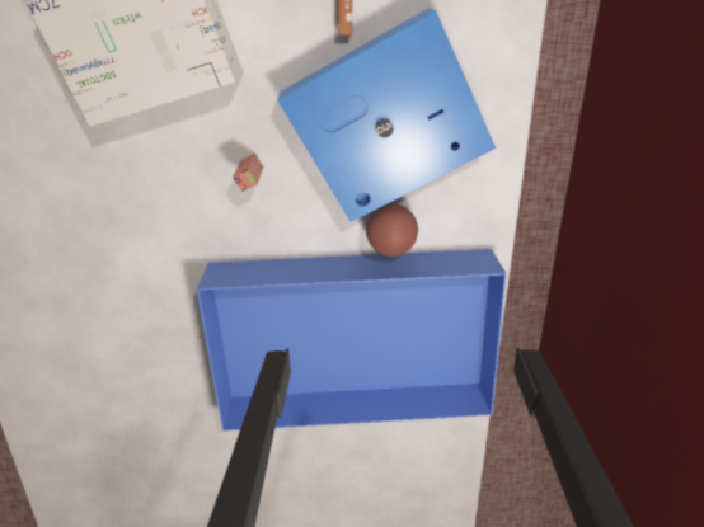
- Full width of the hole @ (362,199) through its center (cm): 1.6
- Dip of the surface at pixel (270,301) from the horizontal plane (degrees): 0
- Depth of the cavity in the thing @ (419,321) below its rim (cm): 5.5
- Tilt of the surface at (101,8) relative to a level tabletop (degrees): 0
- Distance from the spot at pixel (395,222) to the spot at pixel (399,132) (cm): 9.2
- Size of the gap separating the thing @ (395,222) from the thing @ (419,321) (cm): 1.6
